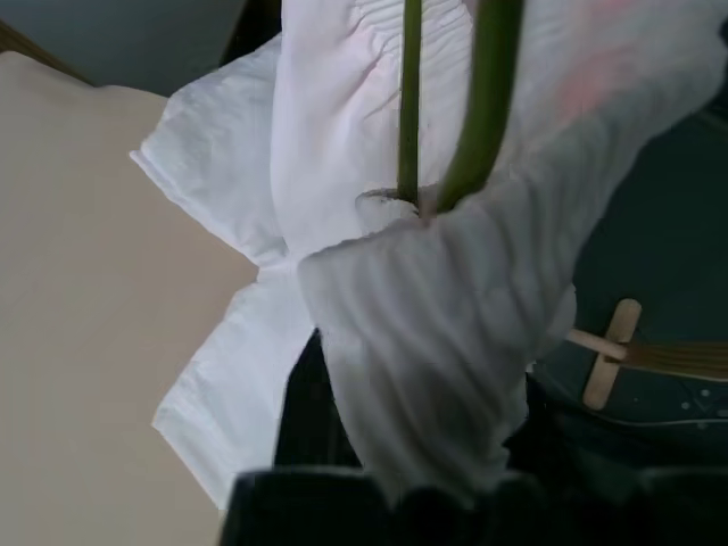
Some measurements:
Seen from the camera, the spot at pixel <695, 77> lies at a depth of 3 inches.
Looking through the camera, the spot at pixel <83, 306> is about 12 inches away.
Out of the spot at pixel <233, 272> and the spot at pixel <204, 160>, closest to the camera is the spot at pixel <204, 160>.
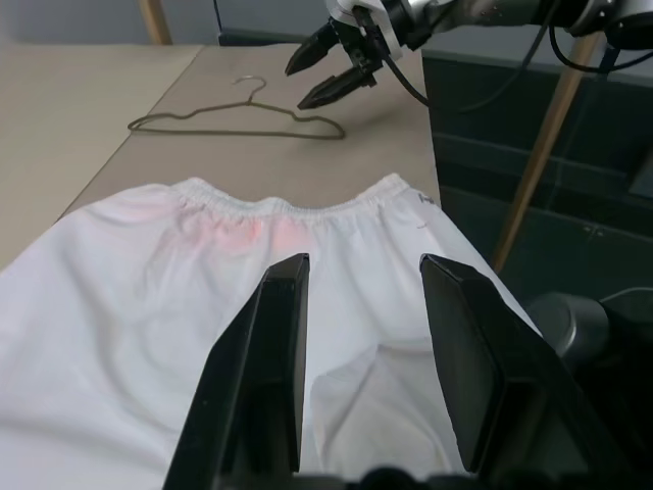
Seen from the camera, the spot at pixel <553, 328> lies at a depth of 17 inches.
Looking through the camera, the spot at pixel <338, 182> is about 17 inches away.
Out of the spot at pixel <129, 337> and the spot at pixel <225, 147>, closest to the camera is the spot at pixel <129, 337>.
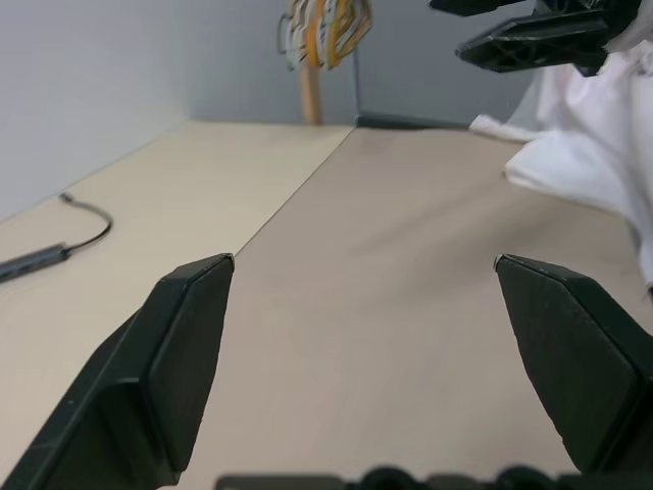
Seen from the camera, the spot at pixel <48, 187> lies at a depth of 24 inches.
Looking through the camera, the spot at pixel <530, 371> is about 3 inches away.
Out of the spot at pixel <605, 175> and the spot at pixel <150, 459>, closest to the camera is the spot at pixel <150, 459>.
